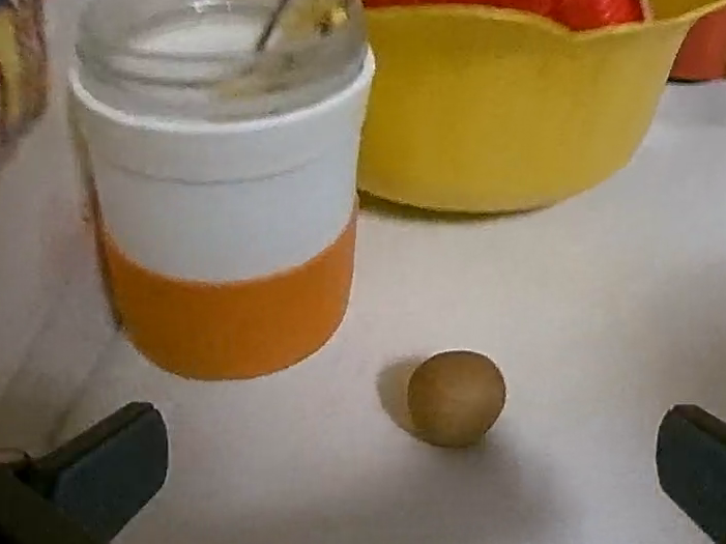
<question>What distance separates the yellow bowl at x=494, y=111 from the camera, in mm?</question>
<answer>253 millimetres</answer>
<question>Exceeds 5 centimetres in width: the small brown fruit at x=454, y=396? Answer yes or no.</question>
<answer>no</answer>
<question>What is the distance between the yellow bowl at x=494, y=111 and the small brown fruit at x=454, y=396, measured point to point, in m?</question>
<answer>0.098 metres</answer>
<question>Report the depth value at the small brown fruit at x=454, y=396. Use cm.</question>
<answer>20.6 centimetres</answer>
